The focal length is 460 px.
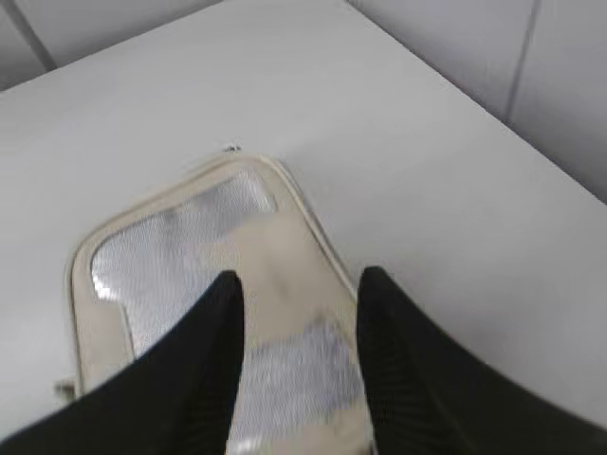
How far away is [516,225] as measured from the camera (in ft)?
1.263

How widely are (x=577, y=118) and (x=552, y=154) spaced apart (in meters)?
0.051

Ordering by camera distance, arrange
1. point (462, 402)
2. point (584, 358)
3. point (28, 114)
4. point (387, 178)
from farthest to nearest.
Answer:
point (28, 114)
point (387, 178)
point (584, 358)
point (462, 402)

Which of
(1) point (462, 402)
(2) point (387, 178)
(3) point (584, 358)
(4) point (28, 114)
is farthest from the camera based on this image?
(4) point (28, 114)

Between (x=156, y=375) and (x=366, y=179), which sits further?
(x=366, y=179)

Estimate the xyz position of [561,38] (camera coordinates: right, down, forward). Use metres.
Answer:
(0.216, -0.146, 0.398)

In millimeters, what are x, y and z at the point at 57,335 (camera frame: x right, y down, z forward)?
(-207, 104, 392)

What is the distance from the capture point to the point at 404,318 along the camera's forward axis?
0.299 ft

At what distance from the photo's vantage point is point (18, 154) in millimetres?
554

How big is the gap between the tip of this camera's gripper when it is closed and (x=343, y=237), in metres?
0.289

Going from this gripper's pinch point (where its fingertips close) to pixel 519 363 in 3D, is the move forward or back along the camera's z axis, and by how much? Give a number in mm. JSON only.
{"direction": "forward", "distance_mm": 198}

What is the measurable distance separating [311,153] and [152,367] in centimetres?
41.5

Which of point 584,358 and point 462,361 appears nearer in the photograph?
point 462,361

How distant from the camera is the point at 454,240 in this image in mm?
386

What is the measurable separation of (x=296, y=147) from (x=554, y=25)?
0.838 feet

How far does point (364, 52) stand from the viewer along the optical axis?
570mm

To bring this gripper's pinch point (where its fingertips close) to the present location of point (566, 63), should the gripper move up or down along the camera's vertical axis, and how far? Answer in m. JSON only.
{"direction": "up", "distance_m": 0.152}

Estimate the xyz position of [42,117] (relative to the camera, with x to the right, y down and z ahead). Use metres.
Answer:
(-0.335, -0.119, 0.596)

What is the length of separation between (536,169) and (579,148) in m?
0.052

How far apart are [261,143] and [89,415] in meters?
0.449

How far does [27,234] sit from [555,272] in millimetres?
481

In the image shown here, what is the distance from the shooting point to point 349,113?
19.97 inches

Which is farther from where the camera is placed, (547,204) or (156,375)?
(547,204)

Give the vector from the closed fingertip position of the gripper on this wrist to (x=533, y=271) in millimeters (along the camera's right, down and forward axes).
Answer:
(175, 21, 236)

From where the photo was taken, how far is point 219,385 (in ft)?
0.303

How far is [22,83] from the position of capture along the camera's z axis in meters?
0.657

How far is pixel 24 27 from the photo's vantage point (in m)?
0.621
